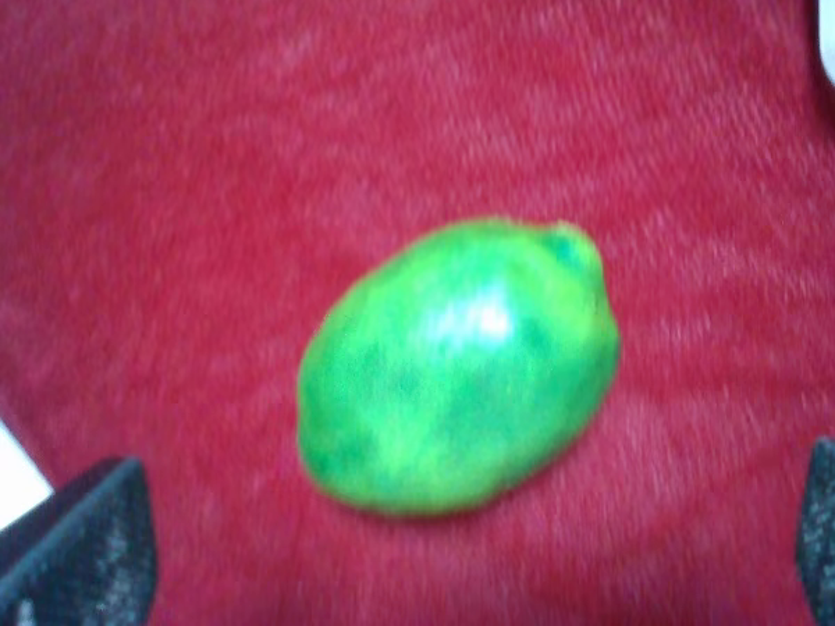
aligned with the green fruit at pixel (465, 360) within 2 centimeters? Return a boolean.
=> true
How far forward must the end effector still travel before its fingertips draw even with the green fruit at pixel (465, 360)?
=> 5.9 centimeters
